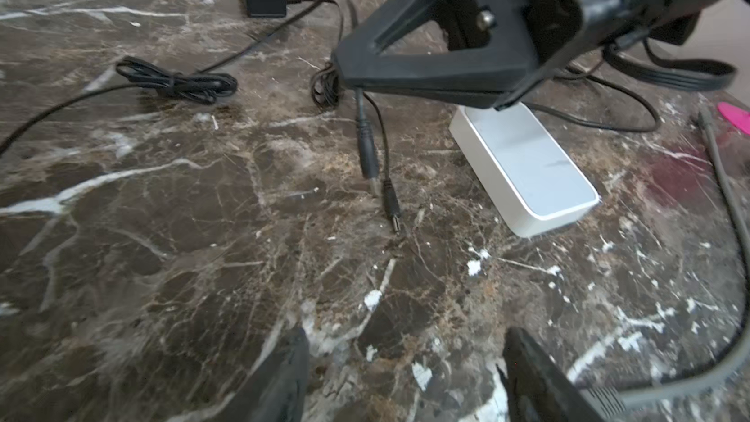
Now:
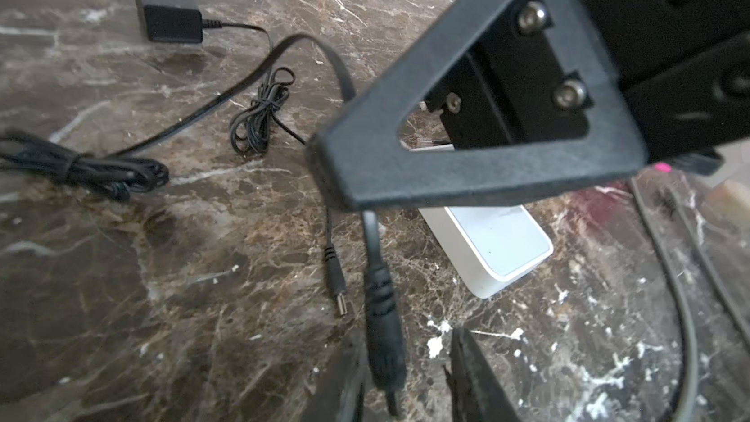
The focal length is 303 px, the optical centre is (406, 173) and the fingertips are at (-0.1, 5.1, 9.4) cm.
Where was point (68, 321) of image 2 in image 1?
[212, 210]
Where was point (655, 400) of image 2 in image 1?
[698, 349]
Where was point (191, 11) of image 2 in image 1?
out of view
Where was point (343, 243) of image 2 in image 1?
[399, 180]
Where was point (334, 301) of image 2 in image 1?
[390, 221]
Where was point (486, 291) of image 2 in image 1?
[526, 230]
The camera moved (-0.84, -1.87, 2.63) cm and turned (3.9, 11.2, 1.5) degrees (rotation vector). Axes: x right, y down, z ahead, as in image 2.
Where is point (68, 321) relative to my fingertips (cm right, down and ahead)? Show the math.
Same point in image 1: (212, 210)
Lens distortion: small
Corrected for the turn = (212, 210) rotated by (-3.9, -11.2, -1.5) degrees = (113, 246)
Parallax in y = 246 − 321 = -75 px
Pixels from centre = 246 − 173 = 73 px
Depth = (focal length × move down − pixels from centre × move ahead) ÷ parallax = (303 × (-1.87) − 73 × 2.63) ÷ (-75) = (-566.61 − 191.99) ÷ (-75) = -758.6 ÷ (-75) = 10.1 cm
Right of the camera ≈ -11.3 cm
Down from the camera ≈ 4.7 cm
From the fingertips = (right, down, depth) − fingertips = (-11.3, 4.7, 10.1) − (-0.1, 5.1, 9.4) = (-11.2, -0.4, 0.7) cm
Between the fingers? no
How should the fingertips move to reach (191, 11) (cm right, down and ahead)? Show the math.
Same point in image 1: out of view, so can't triangulate
Depth ≈ 22.6 cm
Right of the camera ≈ -16.1 cm
Down from the camera ≈ -11.3 cm
From the fingertips = (right, down, depth) − fingertips = (-16.1, -11.3, 22.6) − (-0.1, 5.1, 9.4) = (-16.0, -16.4, 13.2) cm
Between the fingers? no
